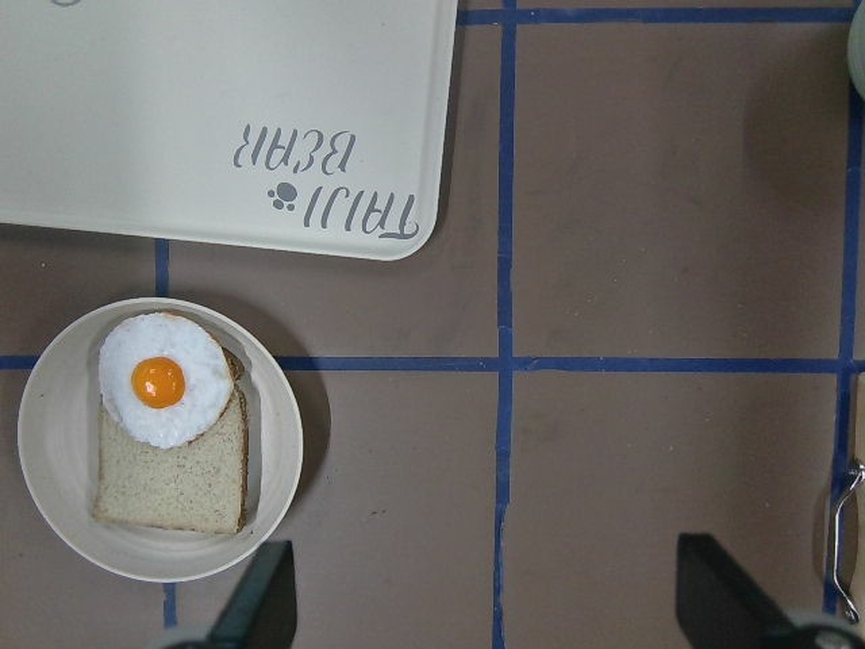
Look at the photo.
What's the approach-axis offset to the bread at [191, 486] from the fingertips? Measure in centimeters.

27.4 centimeters.

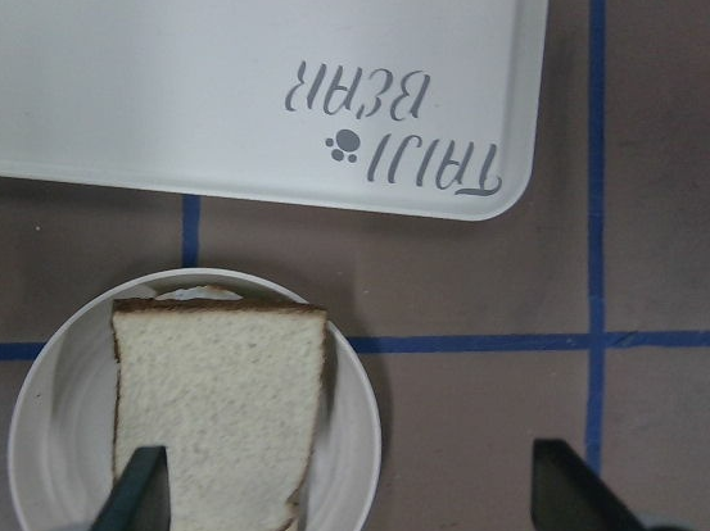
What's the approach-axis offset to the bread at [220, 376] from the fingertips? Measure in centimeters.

13.9 centimeters.

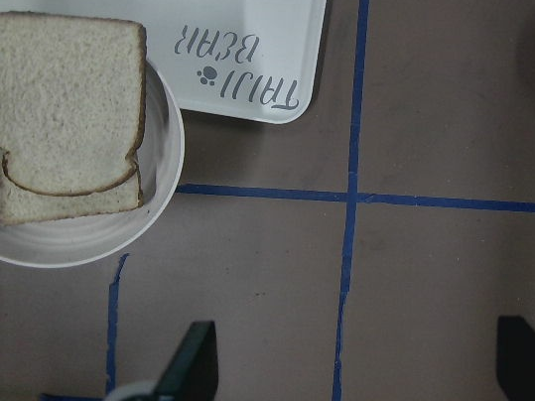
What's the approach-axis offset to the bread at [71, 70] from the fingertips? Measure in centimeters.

16.1 centimeters.

